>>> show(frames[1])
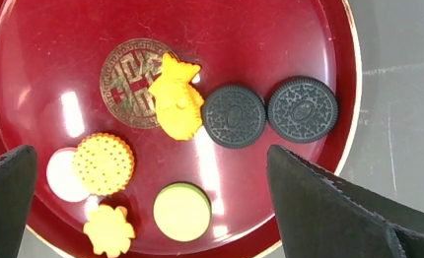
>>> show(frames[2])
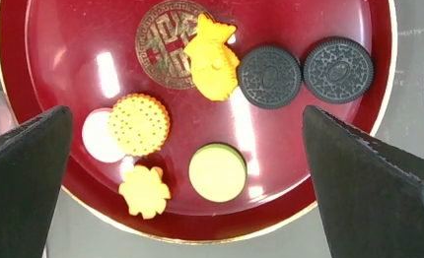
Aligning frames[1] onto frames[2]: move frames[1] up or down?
up
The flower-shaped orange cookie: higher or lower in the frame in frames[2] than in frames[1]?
higher
